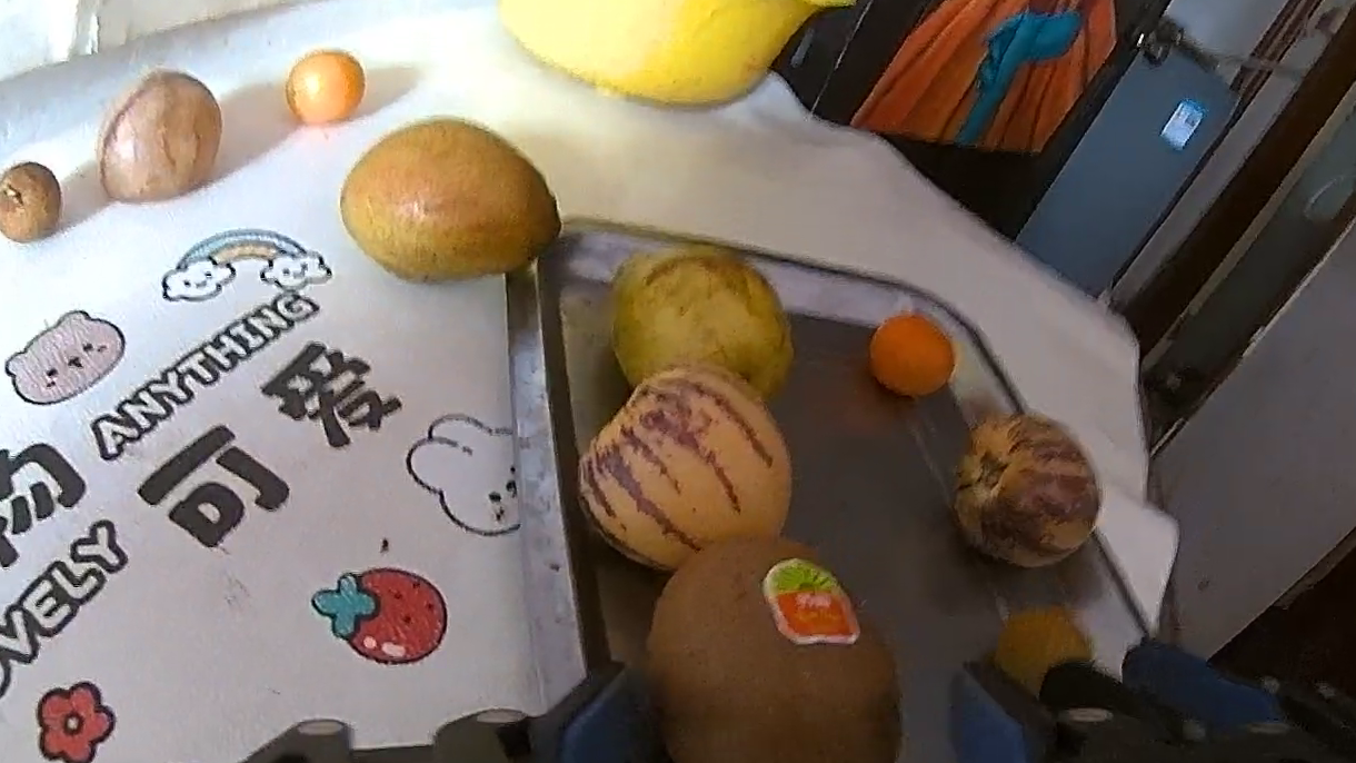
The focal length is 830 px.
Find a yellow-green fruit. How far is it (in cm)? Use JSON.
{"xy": [698, 318], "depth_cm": 22.6}
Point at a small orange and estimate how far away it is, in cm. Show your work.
Position in the image: (908, 356)
Opposite edges: (868, 355), (956, 355)
Apparent size = 956 - 868 = 88 px
True size ≈ 3.4 cm
Distance from the camera = focal length * true size / apparent size = 830 * 3.4 / 88 = 32.1 cm
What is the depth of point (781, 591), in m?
0.140
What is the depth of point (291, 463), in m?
0.181
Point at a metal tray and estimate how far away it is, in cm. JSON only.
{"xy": [547, 422], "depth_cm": 21.6}
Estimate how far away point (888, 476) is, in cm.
28.4
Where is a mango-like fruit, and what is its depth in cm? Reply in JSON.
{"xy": [444, 199], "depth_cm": 21.9}
